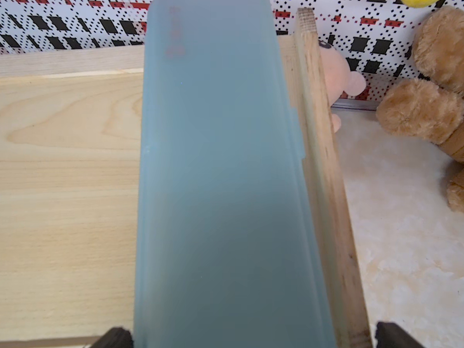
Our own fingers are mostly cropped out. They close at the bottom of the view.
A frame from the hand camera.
Input: Is the pink plush seen at [341, 80] to the gripper's left or to its right?
Output: Right.
Input: How far must the jaws travel forward to reach the level of the pink plush seen at [341, 80]?
Output: 12.2 inches.
Input: For the pink plush seen at [341, 80], give the up-or-down offset from the gripper's boresight in the wrist image.
Output: 2.5 inches up.
